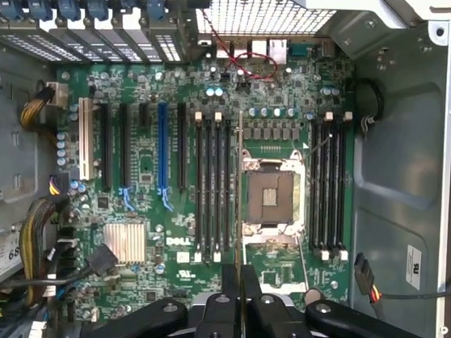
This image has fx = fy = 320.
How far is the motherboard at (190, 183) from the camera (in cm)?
34.8
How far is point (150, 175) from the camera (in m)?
0.352
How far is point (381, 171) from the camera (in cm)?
30.1
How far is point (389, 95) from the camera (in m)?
0.284
